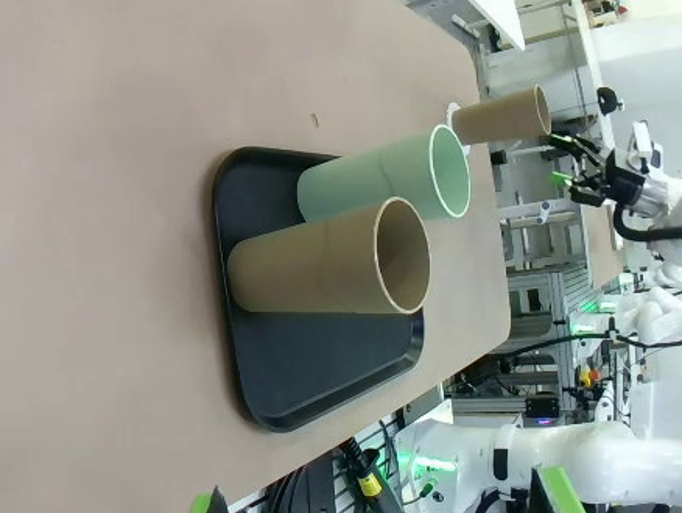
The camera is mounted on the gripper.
To place the green cup seen at 421,169 at the tray seen at 299,364, which direction across the image would it travel, left or right? left
Image-space vertical direction needed to move the tan cup seen at 358,259 onto the tray seen at 299,364: up or down? down
What vertical direction in the picture is the green cup seen at 421,169 from the tan cup seen at 358,259, up or down? up
Is the tan cup seen at 358,259 too broad to fit between fingers with a 14 centimetres opening? True or false? false
